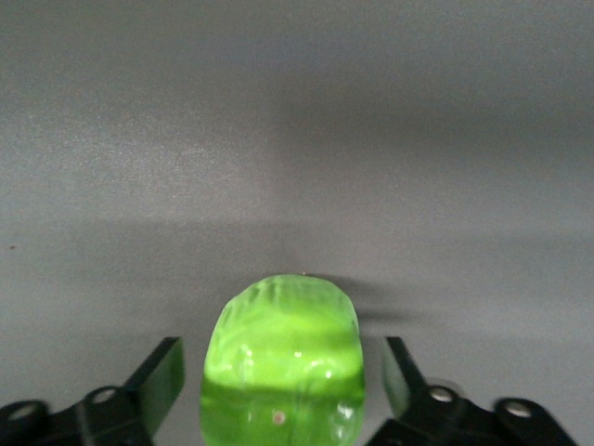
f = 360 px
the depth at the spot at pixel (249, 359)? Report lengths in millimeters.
approx. 118mm
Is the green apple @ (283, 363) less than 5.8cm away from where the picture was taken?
no
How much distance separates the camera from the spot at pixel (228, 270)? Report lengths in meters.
approx. 0.188m
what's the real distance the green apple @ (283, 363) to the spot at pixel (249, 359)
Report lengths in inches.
approx. 0.5in
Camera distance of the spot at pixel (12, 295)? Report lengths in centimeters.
approx. 19.2cm
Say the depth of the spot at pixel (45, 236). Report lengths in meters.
approx. 0.189m
